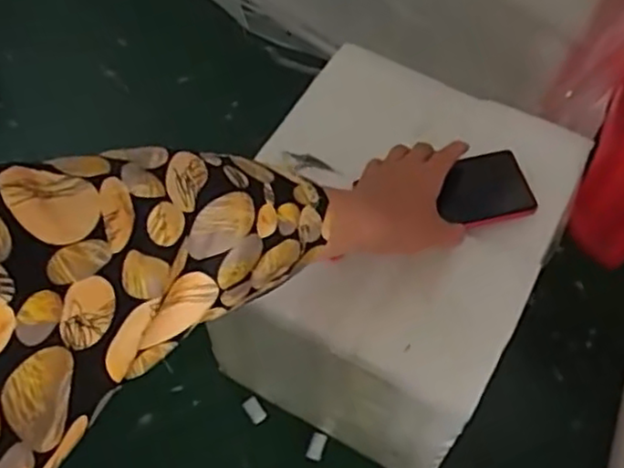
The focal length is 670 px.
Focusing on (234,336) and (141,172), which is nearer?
(141,172)

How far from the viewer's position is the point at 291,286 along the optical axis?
0.590m

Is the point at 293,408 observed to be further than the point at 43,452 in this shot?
Yes

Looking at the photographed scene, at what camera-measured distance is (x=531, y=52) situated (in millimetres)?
1150

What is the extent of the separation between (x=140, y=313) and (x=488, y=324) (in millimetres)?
381

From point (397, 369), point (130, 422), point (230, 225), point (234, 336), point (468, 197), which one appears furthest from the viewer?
point (130, 422)

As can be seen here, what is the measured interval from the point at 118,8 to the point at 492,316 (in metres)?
1.032

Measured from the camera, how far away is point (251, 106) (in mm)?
1153

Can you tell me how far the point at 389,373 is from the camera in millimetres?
590

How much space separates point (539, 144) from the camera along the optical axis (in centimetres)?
71.2

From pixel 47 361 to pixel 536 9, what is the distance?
104.0 centimetres

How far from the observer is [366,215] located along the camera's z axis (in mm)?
538

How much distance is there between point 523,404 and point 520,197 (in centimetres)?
36.6

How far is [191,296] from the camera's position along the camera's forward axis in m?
0.389

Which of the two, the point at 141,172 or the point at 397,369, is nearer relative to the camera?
the point at 141,172

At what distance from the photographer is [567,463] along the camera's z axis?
32.51 inches

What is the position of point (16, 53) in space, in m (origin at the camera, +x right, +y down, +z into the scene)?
(-0.537, -0.329, 1.217)

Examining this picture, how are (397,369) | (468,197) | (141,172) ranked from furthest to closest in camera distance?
(468,197)
(397,369)
(141,172)

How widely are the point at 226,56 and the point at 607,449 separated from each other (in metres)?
0.864

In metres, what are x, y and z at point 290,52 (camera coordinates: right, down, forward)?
(-0.039, -0.328, 1.200)

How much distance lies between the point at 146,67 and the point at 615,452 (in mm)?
954

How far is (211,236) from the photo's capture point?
14.81 inches

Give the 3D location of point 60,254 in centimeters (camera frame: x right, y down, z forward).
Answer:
(-10.1, 0.8, 27.1)
